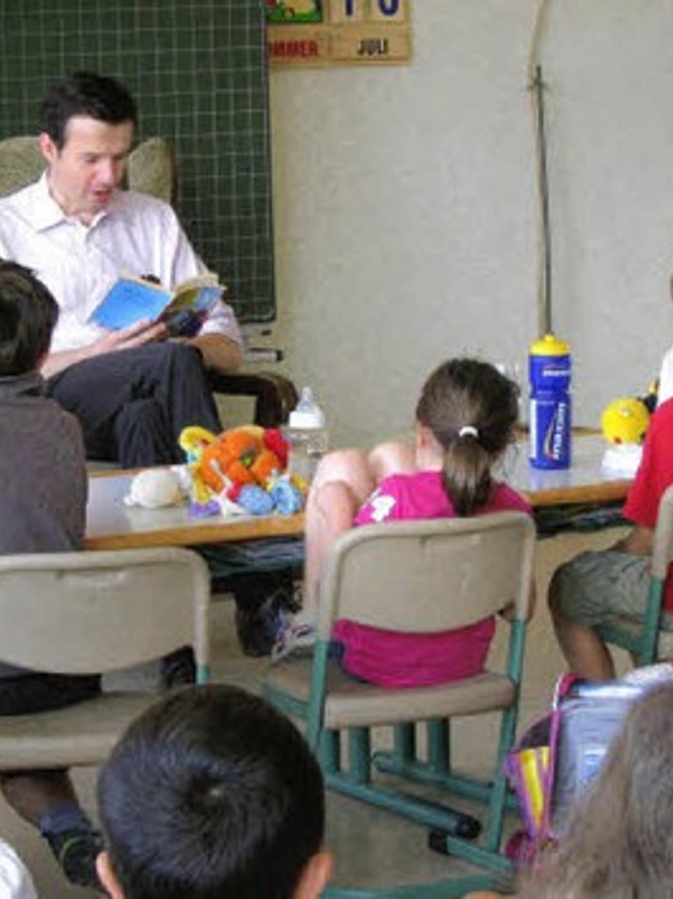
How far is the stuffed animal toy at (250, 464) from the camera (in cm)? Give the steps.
Endpoints: (188, 480), (304, 480)
True size ≈ 20.8 cm
Size in the image = 304 − 188 = 116 px
Focal length ≈ 2390 px
Distance from the camera = focal length × true size ÷ size in the image = 2390 × 20.8 ÷ 116 = 428.6 cm
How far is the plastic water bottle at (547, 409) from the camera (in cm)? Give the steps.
Endpoints: (549, 333), (549, 470)
True size ≈ 26.3 cm
Size in the image = 470 − 333 = 137 px
Distance from the camera = focal length × true size ÷ size in the image = 2390 × 26.3 ÷ 137 = 458.8 cm
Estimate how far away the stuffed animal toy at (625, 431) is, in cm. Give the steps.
Endpoints: (630, 396), (619, 476)
True size ≈ 15.7 cm
Size in the image = √((630 − 619)² + (476 − 396)²) = 81 px
Distance from the camera = focal length × true size ÷ size in the image = 2390 × 15.7 ÷ 81 = 463.2 cm
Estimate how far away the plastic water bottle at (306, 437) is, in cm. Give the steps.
Endpoints: (300, 387), (311, 481)
True size ≈ 18.3 cm
Size in the image = √((311 − 300)² + (481 − 387)²) = 95 px
Distance from the camera = focal length × true size ÷ size in the image = 2390 × 18.3 ÷ 95 = 460.4 cm
